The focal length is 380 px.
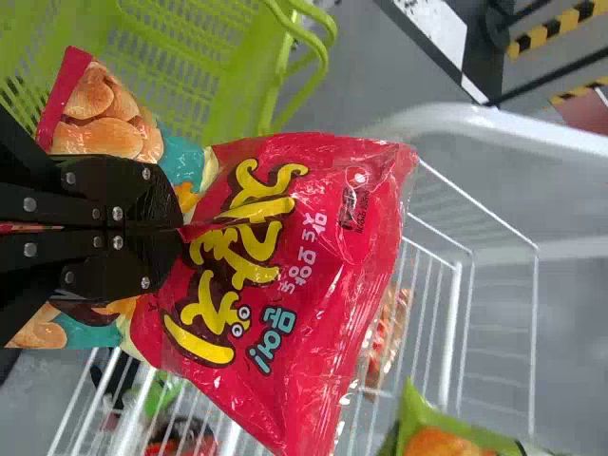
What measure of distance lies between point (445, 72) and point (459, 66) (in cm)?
16.9

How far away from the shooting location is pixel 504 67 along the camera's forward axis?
104.13 inches

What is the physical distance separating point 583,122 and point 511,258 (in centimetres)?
365.7

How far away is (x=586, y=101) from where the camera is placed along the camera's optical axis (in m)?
3.284

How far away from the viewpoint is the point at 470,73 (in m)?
2.386

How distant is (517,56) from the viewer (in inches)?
109.33

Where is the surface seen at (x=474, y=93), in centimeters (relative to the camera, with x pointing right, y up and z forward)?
(105.5, 84.2, 236.0)

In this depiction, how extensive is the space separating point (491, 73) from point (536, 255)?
258.7 centimetres

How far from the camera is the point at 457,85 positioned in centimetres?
227.6

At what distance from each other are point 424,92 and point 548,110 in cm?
156.3

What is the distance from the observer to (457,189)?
0.340 metres

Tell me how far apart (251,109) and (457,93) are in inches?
86.29

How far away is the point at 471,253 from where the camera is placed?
462 millimetres

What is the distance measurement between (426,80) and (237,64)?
1905 mm

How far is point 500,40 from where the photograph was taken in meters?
2.648

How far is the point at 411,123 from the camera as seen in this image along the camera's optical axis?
0.847 feet

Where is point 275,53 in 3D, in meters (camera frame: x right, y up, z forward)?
(-0.035, 0.188, 0.406)

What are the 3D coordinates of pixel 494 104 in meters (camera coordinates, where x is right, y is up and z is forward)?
(1.184, 0.777, 2.363)
